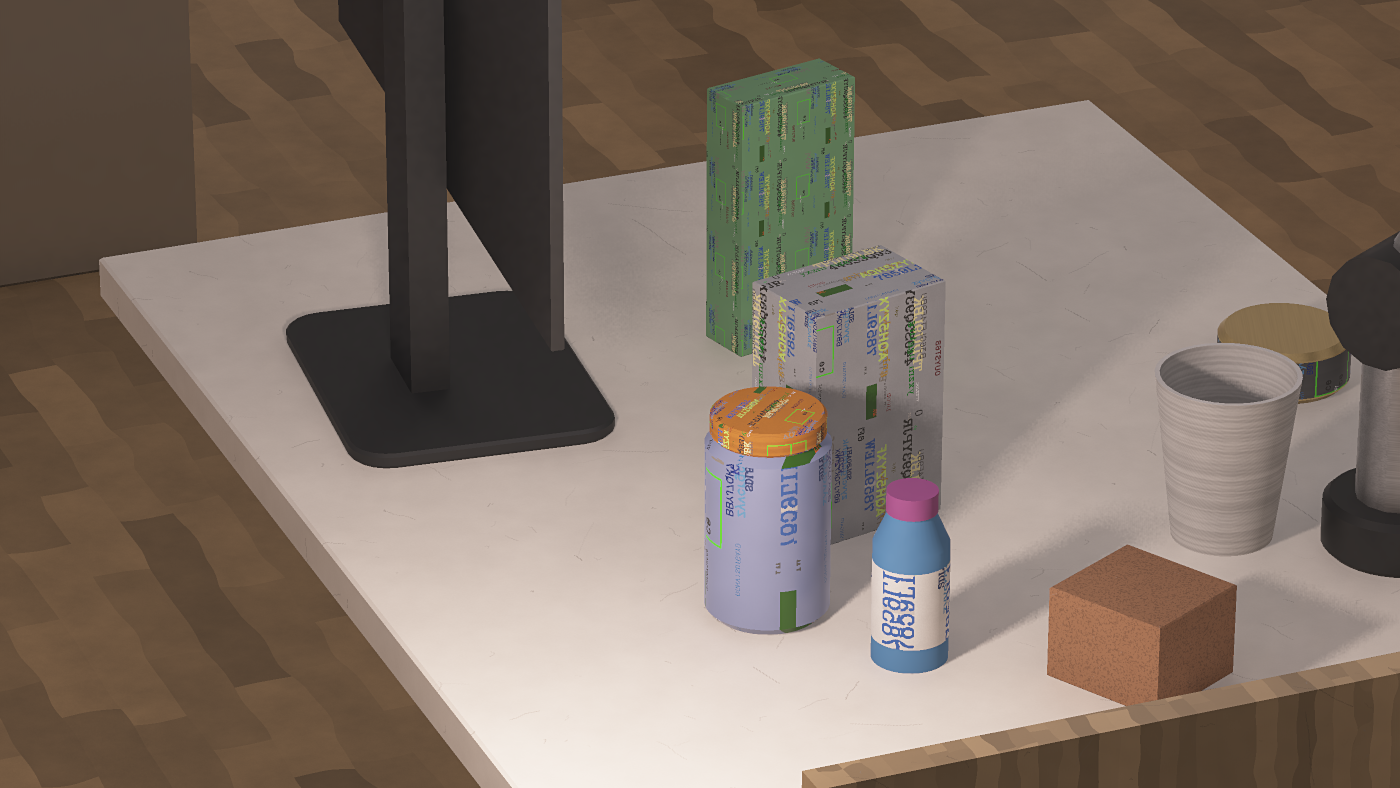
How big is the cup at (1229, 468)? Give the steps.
True size ≈ 12.9 cm
Edges: (1229, 343), (1229, 555)
Apparent size = 555 - 343 = 212 px
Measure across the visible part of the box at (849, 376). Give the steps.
True size ≈ 17.0 cm
Edges: (849, 254), (849, 538)
Apparent size = 538 - 254 = 284 px
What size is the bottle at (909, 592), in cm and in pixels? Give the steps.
True size ≈ 11.4 cm
Edges: (908, 673), (912, 478)
Apparent size = √((912 - 908)² + (673 - 478)²) = 195 px
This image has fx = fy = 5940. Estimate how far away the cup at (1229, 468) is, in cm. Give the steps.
Depth = focal length · true size / apparent size = 5940 · 12.9 / 212 = 361.4 cm
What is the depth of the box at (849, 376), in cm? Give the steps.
Depth = focal length · true size / apparent size = 5940 · 17.0 / 284 = 355.6 cm
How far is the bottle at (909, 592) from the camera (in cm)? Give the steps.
Depth = focal length · true size / apparent size = 5940 · 11.4 / 195 = 347.3 cm
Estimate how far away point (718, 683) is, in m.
3.403
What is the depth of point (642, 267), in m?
3.927
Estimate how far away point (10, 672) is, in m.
4.747
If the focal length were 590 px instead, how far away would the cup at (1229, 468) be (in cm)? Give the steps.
Depth = focal length · true size / apparent size = 590 · 12.9 / 212 = 35.9 cm
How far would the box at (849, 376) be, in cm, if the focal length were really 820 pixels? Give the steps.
Depth = focal length · true size / apparent size = 820 · 17.0 / 284 = 49.1 cm
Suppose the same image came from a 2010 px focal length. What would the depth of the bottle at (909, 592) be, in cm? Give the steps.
Depth = focal length · true size / apparent size = 2010 · 11.4 / 195 = 117.5 cm
